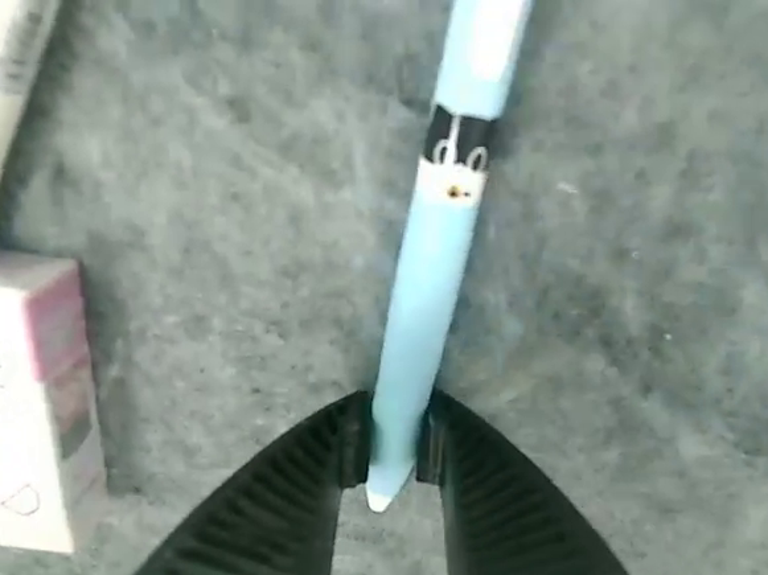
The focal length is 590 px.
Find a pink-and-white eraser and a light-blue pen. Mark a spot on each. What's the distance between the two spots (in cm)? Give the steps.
Pink-and-white eraser: pixel (46, 397), depth ≈ 10.4 cm
Light-blue pen: pixel (430, 284), depth ≈ 9.8 cm
Difference in the image plane ≈ 6.9 cm
Depth difference = 10.4 - 9.8 = 0.6 cm
Total distance = √(difference in the image plane² + depth difference²) = √(6.9² + 0.6²) = 6.9 cm
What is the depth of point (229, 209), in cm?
10.3
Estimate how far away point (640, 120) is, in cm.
9.6
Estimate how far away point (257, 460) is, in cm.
10.2
